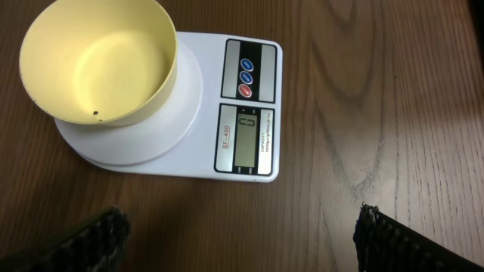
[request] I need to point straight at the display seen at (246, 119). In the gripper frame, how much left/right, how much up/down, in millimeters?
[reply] 3 millimeters right, 21 millimeters down
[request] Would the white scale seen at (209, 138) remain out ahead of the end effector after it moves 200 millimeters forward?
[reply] No
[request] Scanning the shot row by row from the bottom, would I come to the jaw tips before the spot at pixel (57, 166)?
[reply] Yes
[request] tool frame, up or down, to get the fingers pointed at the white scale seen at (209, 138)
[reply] Down
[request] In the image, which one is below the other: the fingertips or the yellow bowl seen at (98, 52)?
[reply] The fingertips
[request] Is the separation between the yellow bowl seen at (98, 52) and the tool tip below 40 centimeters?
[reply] Yes
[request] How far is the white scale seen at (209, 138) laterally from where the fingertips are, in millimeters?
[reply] 33 millimeters left
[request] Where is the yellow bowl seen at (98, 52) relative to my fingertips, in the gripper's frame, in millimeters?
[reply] 136 millimeters left, 42 millimeters up, 169 millimeters forward
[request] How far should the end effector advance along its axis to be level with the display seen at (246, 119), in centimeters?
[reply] Approximately 15.6 centimeters
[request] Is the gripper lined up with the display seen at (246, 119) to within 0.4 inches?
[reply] No
